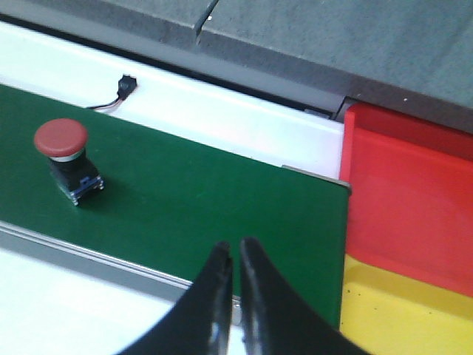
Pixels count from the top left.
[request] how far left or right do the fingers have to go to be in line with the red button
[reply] left by 13.3 cm
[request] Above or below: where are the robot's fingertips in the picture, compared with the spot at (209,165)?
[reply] below
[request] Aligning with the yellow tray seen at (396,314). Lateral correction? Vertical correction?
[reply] right by 16.5 cm, then down by 20.6 cm
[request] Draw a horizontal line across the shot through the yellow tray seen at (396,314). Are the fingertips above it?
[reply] yes
